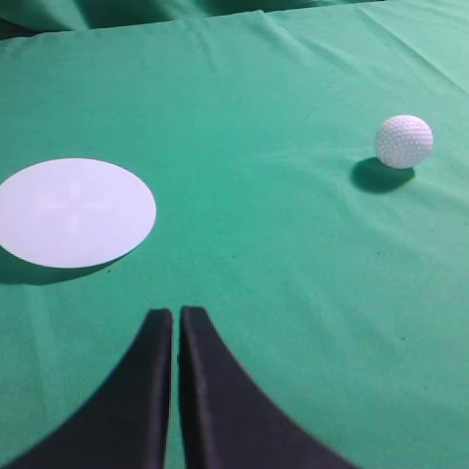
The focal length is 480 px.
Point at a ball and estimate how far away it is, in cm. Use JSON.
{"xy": [404, 141], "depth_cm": 35.0}
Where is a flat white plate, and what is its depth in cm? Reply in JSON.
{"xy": [71, 212], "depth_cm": 34.6}
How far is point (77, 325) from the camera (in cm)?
27.6
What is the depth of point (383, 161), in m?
0.370
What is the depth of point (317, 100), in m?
0.468
